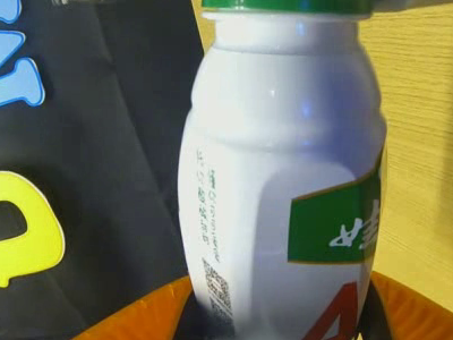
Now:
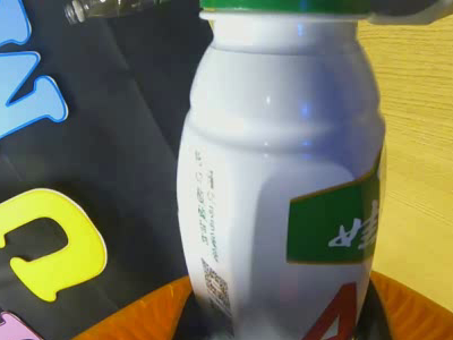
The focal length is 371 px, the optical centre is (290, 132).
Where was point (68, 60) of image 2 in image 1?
[51, 44]
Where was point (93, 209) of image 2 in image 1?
[56, 198]
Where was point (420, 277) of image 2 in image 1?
hidden
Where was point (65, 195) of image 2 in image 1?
[29, 181]
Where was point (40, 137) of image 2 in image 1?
[12, 119]
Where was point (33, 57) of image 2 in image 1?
[18, 37]
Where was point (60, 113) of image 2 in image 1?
[36, 97]
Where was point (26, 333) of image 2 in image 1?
out of view
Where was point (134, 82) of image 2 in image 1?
[113, 75]
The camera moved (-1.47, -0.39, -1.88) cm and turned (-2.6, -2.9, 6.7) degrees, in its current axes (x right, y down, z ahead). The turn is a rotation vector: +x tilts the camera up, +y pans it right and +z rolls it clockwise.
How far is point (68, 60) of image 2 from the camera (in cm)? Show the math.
In image 1: (51, 44)
Lens distortion: too large to triangulate
Depth ≈ 65.1 cm
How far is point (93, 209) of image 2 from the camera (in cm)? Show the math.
In image 1: (56, 198)
Lens distortion: too large to triangulate
Depth ≈ 72.0 cm
